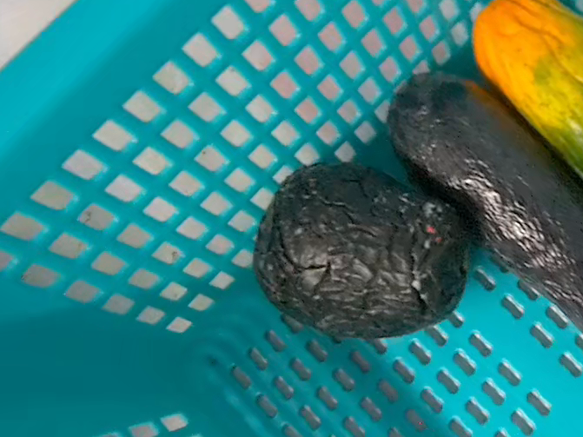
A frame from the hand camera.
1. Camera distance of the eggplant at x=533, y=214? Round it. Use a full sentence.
The eggplant at x=533, y=214 has a depth from the camera of 0.18 m.
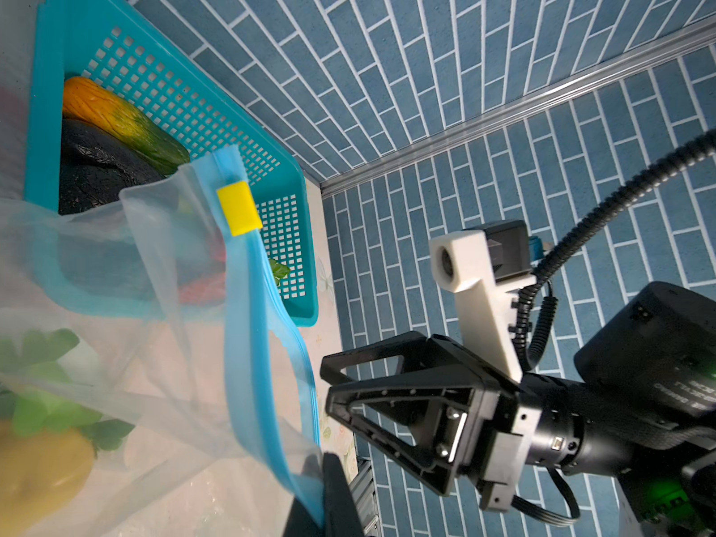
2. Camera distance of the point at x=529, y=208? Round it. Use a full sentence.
The point at x=529, y=208 has a depth from the camera of 0.74 m.
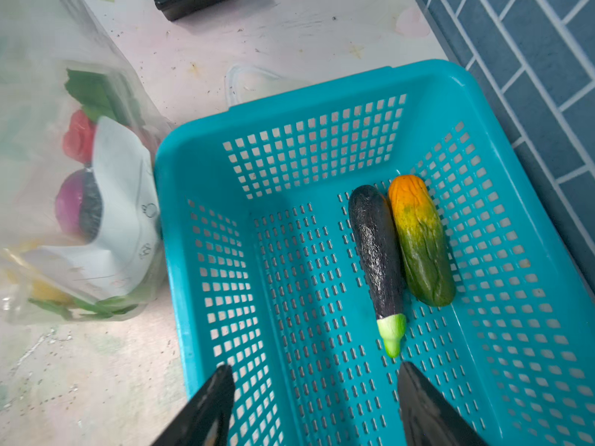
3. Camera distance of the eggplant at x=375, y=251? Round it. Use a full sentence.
The eggplant at x=375, y=251 has a depth from the camera of 0.24 m.
